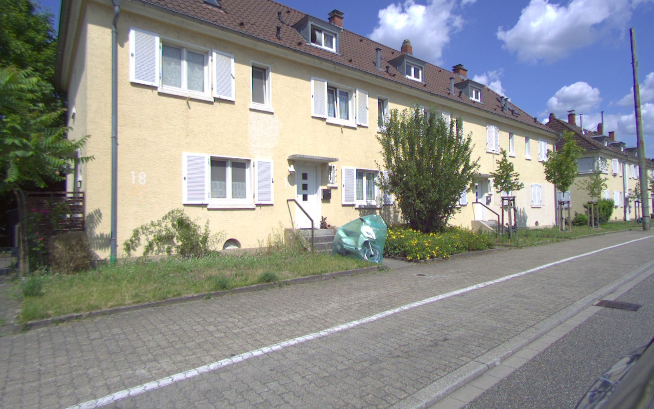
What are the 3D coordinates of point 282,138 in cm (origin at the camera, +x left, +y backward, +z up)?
(144, -1159, 203)

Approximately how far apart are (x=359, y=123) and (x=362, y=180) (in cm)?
209

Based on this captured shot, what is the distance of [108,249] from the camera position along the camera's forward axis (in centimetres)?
849

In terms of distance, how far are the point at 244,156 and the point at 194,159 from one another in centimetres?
150

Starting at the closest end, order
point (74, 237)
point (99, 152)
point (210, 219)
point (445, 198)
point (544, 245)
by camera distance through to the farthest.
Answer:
1. point (74, 237)
2. point (99, 152)
3. point (210, 219)
4. point (445, 198)
5. point (544, 245)

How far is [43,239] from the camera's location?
788 cm

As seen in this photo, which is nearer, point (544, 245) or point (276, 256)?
point (276, 256)

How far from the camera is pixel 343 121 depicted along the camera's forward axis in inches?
519

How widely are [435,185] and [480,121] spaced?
9997 millimetres

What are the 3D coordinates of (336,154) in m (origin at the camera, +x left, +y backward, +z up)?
(-0.35, -13.01, 1.74)

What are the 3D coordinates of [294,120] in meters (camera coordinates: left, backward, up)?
(1.07, -11.90, 2.66)

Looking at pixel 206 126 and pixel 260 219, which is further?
pixel 260 219

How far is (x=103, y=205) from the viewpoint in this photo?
27.6 feet

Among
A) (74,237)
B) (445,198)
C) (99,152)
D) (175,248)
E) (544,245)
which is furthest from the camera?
(544,245)

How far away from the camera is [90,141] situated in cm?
832

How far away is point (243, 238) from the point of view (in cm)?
1067

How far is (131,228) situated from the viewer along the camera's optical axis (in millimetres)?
8809

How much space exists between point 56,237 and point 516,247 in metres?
13.3

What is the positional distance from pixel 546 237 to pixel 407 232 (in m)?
8.13

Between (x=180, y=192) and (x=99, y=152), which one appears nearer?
(x=99, y=152)

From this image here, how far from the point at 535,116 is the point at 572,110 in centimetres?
1718

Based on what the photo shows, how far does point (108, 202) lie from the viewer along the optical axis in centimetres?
850

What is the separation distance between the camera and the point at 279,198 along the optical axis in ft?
37.6
